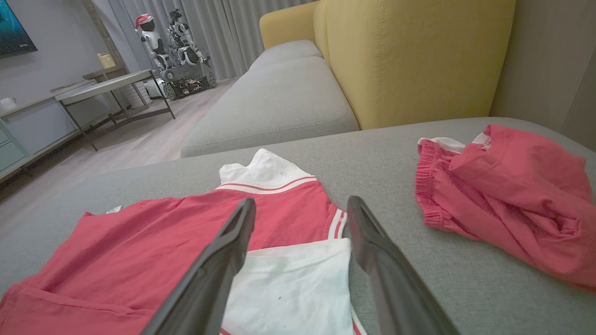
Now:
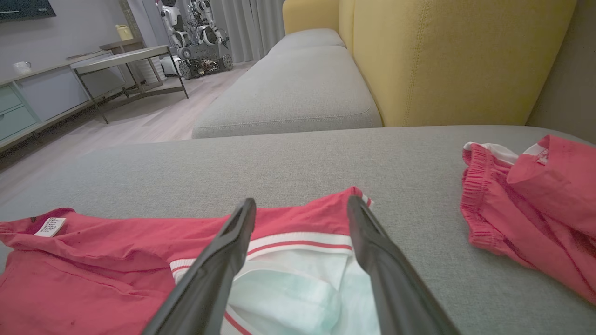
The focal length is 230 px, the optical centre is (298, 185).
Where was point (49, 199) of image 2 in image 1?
[49, 227]
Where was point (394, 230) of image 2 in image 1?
hidden
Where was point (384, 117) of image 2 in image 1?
[360, 120]
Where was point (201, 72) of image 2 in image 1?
[186, 92]
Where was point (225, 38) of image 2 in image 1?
[207, 57]
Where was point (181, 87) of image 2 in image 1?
[167, 109]
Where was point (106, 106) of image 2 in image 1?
[94, 134]
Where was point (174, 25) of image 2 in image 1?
[155, 49]
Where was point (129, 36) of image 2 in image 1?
[112, 63]
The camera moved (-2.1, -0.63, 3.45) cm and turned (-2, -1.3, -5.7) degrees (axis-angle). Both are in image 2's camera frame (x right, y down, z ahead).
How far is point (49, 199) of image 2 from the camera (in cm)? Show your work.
Match in image 1: (49, 227)
Lens distortion: too large to triangulate
Depth by eye: about 37.7 cm
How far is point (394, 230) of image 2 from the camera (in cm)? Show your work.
Match in image 1: hidden, so can't triangulate
Depth by eye: about 22.9 cm
